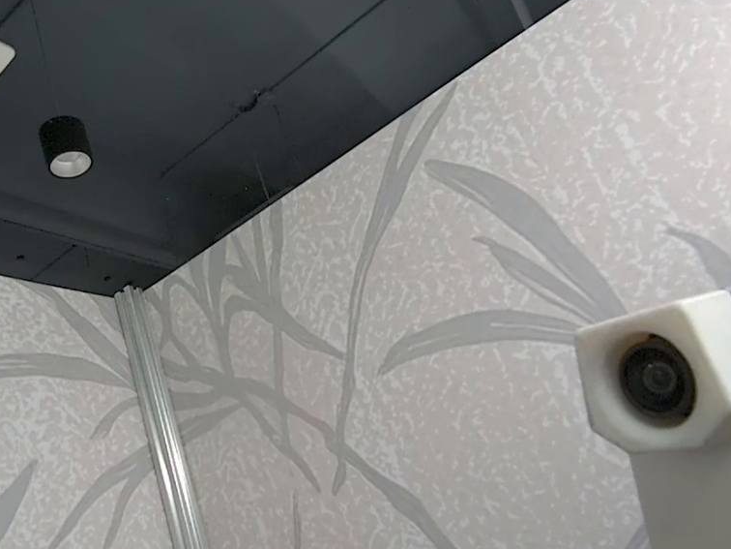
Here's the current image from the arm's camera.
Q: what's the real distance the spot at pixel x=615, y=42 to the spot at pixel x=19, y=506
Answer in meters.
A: ~0.785 m
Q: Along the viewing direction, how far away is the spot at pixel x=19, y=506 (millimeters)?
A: 653 mm.
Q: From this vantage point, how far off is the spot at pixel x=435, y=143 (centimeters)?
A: About 79.2 cm from the camera.
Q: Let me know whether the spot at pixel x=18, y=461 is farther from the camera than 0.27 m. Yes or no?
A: yes
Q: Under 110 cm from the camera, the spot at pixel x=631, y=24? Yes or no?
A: yes
